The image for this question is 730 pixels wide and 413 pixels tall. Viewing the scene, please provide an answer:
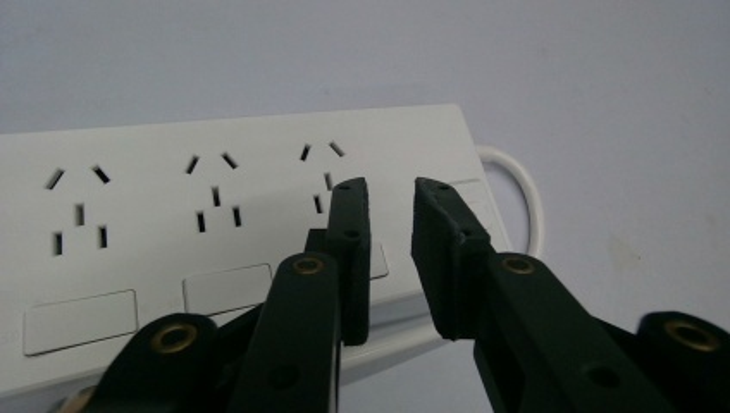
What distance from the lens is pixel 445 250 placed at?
0.09 m

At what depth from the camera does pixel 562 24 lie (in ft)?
0.90

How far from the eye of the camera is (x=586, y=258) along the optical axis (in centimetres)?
20.8

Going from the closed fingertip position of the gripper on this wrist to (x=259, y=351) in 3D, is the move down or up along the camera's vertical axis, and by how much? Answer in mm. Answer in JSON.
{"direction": "down", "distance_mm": 19}

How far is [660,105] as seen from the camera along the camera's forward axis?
27.3 centimetres

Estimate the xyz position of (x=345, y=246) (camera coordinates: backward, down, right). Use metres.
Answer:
(-0.081, 0.009, -0.004)

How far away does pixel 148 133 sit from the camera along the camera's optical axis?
0.14 metres

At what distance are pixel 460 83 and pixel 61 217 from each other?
8.09 inches

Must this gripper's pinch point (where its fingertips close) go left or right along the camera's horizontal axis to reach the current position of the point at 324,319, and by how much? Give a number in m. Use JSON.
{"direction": "left", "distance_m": 0.016}

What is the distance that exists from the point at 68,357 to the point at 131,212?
4.8 centimetres

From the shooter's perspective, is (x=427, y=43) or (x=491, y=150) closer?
(x=491, y=150)

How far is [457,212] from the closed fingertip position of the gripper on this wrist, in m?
0.03

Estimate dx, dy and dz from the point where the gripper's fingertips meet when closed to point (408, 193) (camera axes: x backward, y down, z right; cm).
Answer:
(-5.1, -0.8, 0.9)

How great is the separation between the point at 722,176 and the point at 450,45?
21.9 centimetres

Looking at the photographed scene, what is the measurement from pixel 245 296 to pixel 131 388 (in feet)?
0.26

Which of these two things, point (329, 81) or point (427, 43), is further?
point (427, 43)

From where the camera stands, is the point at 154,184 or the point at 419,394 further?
the point at 419,394

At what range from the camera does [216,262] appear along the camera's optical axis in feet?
0.43

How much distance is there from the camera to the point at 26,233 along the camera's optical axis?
4.74 inches

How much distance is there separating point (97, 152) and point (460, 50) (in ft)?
0.67

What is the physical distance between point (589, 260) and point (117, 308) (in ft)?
0.73

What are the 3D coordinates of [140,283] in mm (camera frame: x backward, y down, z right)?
(-124, 25, -75)

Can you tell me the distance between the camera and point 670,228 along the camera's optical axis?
0.23 m

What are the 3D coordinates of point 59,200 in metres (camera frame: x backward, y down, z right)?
(-0.126, -0.002, -0.104)

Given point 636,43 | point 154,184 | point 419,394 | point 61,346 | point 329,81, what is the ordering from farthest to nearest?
1. point 636,43
2. point 329,81
3. point 419,394
4. point 154,184
5. point 61,346

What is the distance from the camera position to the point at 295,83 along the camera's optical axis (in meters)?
0.20

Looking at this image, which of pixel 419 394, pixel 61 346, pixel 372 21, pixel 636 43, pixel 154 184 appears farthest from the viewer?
pixel 636 43
